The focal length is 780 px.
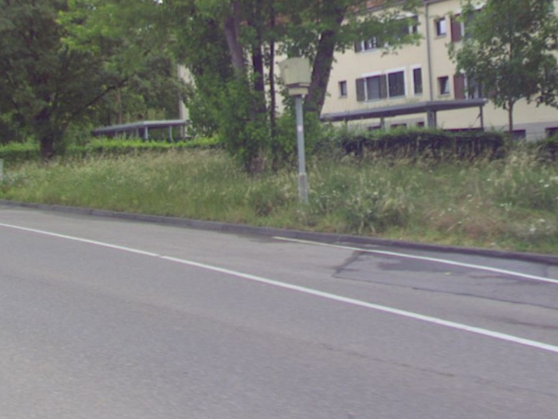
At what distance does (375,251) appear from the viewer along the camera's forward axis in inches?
448

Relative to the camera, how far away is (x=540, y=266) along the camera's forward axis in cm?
953

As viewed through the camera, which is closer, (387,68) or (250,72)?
(250,72)

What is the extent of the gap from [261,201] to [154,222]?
261 centimetres

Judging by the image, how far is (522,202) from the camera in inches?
480

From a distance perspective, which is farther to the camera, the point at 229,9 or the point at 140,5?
the point at 140,5

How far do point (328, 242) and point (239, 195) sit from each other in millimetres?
3320

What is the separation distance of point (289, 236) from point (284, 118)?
6.37 m

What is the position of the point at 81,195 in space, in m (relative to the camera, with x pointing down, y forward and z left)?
(-0.37, 19.19, 4.75)

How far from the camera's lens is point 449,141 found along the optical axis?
1040 inches

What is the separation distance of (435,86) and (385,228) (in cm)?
2630

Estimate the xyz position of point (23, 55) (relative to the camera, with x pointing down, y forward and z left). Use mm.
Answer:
(-5373, 28099, 9093)

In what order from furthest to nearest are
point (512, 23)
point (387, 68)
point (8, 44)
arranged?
point (387, 68), point (8, 44), point (512, 23)

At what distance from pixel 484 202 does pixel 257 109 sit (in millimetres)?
7774

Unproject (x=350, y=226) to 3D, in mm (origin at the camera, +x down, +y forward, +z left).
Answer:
(254, 12658, -1185)

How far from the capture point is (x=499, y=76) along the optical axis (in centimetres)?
2616

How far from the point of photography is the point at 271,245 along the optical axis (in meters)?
12.0

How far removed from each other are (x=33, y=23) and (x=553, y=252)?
22.7m

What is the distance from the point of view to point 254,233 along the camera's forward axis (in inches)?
539

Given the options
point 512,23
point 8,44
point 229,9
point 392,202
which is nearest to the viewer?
point 392,202

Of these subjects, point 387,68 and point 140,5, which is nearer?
point 140,5

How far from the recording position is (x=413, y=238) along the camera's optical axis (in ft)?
37.4

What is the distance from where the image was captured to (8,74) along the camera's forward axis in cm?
2795
